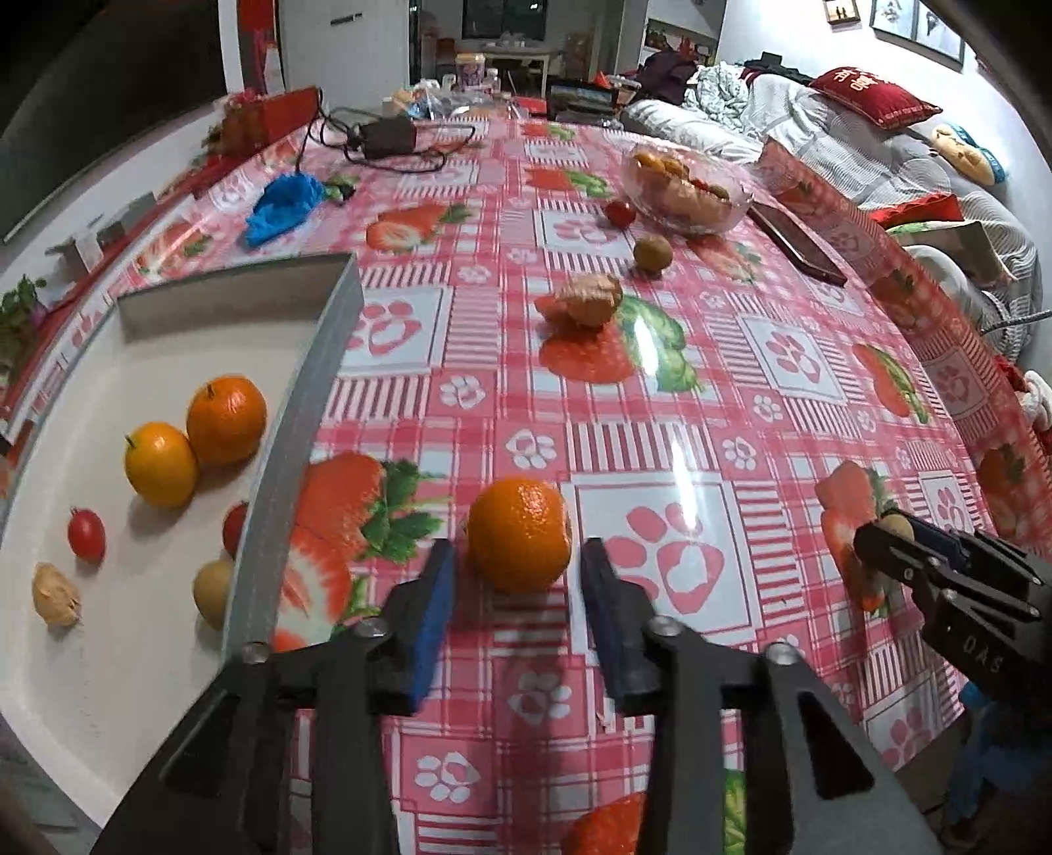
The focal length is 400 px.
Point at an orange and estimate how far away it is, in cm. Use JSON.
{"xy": [517, 521], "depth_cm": 10.3}
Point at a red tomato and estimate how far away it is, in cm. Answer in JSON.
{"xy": [235, 517], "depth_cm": 11.0}
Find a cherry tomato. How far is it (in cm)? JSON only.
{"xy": [619, 212], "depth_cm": 26.5}
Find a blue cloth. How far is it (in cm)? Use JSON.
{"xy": [286, 203], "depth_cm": 27.0}
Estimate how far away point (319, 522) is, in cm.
13.5
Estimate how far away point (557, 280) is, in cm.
22.5
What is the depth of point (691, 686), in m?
0.056
